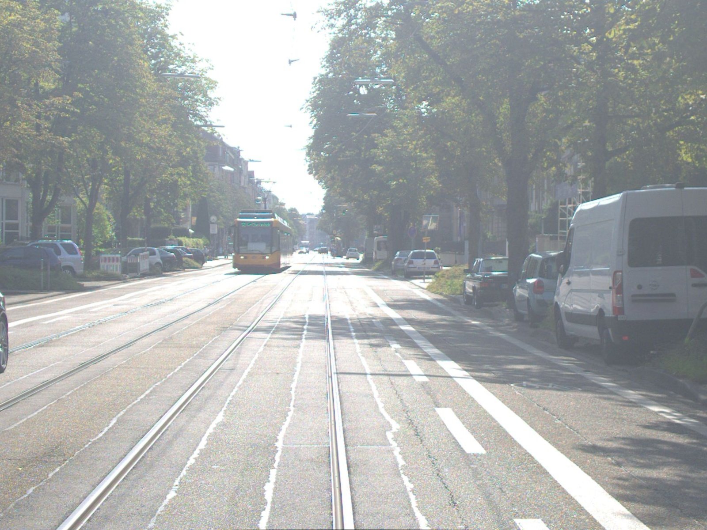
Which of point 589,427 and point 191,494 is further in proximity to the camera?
point 589,427

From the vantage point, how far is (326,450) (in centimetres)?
1123

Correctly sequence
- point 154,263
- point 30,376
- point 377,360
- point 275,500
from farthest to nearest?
point 154,263 > point 377,360 > point 30,376 > point 275,500

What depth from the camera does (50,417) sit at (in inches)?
511

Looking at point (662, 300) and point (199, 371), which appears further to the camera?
point (662, 300)

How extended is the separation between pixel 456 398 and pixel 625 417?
1.79 metres

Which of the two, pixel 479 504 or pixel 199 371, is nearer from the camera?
pixel 479 504

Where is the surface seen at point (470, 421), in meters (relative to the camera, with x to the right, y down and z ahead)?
(1.03, 1.36, 13.29)

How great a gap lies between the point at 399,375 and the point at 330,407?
3914 mm

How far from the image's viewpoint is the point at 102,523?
8.21 metres

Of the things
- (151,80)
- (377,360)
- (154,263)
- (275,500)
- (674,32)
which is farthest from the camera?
(154,263)

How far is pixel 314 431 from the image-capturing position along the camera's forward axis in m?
12.3

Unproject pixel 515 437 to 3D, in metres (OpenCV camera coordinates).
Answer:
(1.31, 1.39, 12.28)

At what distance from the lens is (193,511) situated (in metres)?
8.53

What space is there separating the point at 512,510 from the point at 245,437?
3.64m

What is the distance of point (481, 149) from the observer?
42968 millimetres

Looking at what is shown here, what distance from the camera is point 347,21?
133ft

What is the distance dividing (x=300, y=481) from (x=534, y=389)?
284 inches

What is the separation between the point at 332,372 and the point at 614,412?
14.2 ft

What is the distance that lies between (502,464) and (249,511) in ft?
8.54

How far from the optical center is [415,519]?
837cm

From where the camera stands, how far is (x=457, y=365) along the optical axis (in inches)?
776

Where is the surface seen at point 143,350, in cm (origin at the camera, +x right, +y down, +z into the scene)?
(-293, 120, 2114)
